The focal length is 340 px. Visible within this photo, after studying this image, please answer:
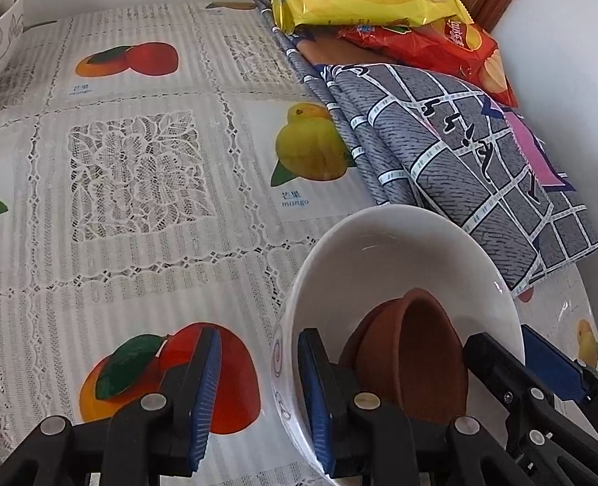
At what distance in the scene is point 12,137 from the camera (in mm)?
150

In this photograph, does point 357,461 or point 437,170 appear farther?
point 437,170

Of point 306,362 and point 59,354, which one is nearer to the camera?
point 306,362

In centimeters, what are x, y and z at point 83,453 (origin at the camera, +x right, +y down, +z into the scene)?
(-4.9, 5.0, 5.5)

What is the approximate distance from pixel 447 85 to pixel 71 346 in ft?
1.018

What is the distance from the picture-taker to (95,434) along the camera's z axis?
0.062 meters

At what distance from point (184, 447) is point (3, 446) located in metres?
0.122

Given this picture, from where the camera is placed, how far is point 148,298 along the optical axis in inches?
5.73

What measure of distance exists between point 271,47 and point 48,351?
0.946 ft

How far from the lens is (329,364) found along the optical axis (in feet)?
0.298

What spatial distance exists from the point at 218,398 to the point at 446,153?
174 mm

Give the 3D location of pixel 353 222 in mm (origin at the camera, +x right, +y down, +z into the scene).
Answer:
(20, -8, 125)

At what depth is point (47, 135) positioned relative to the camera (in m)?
0.160

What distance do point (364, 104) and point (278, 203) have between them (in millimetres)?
83

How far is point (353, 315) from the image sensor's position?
0.473ft

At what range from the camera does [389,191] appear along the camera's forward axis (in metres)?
0.195

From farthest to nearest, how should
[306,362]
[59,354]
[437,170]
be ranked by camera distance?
[437,170]
[59,354]
[306,362]

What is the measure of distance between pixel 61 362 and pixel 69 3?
35.0cm

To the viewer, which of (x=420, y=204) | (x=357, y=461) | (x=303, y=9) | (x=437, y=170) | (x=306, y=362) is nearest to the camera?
(x=357, y=461)

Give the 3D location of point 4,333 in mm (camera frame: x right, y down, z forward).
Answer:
(-140, 43, 111)

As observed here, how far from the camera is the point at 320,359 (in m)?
0.093

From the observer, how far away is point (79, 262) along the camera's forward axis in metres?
0.140

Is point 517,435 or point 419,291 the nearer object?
point 517,435
